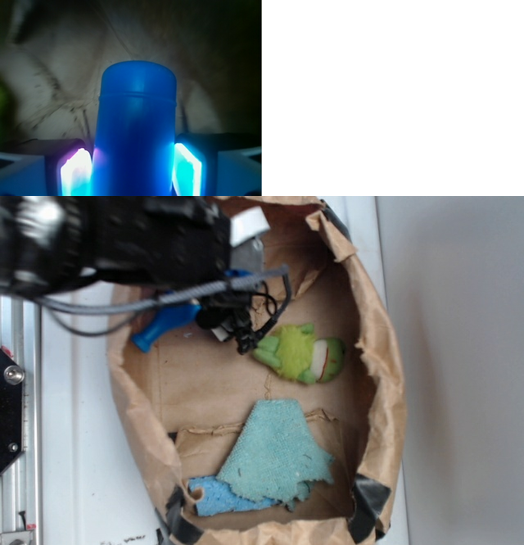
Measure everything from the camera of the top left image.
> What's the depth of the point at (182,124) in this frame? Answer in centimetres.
10 cm
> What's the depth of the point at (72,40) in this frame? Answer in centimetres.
9 cm
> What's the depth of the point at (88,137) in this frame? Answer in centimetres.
9 cm
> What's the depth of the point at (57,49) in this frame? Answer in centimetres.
9 cm
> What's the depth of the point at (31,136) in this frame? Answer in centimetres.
9 cm
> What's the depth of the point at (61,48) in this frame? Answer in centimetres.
9 cm
